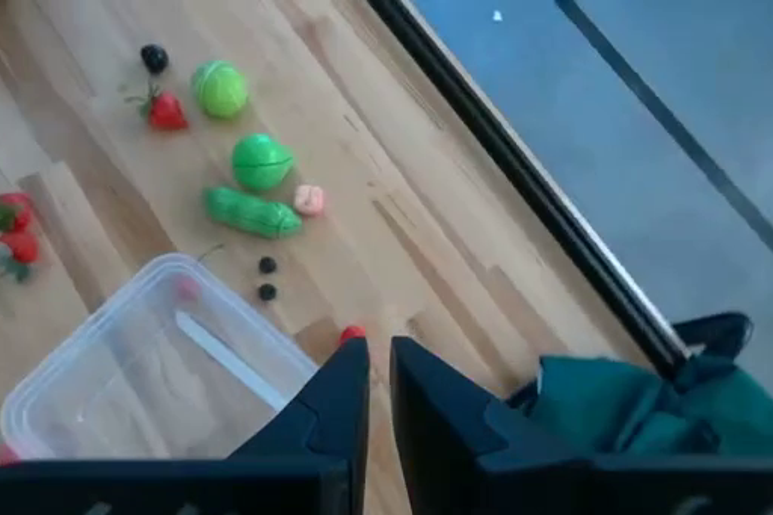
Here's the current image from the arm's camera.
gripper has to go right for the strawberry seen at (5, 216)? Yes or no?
no
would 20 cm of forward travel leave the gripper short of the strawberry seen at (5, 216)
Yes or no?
yes
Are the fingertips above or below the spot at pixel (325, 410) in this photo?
above
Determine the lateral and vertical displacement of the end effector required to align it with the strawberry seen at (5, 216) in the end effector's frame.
left: 27.7 cm / down: 3.9 cm
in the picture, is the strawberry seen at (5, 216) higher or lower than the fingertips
higher
